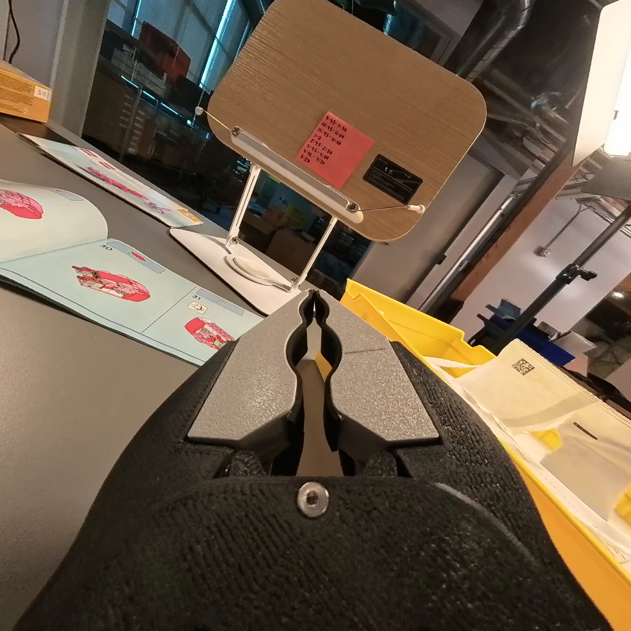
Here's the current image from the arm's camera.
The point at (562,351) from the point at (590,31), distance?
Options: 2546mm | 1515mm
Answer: 2546mm
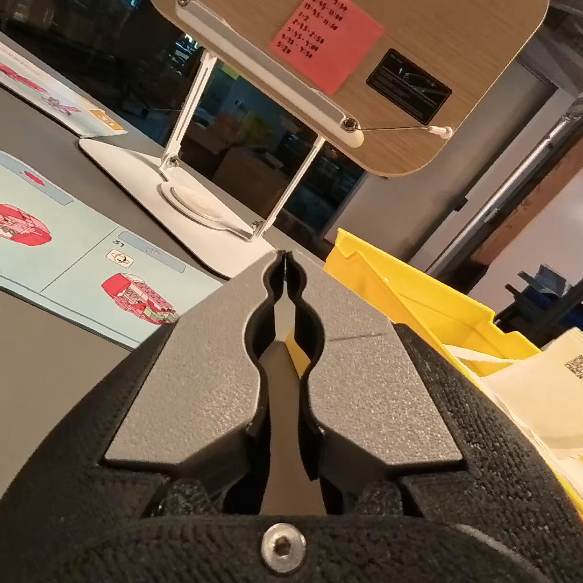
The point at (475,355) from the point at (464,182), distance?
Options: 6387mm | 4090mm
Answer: 4090mm
